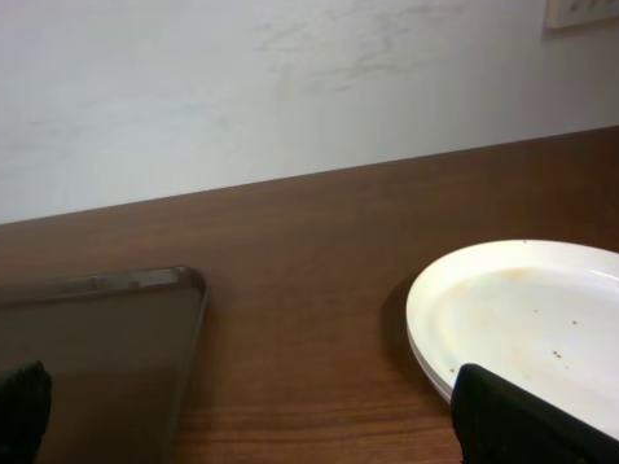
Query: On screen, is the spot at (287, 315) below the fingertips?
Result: No.
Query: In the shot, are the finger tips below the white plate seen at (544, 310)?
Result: Yes.
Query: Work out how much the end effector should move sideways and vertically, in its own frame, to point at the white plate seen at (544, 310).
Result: Right 21.4 cm / down 10.8 cm.
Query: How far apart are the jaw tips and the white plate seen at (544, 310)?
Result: 30.0 cm.
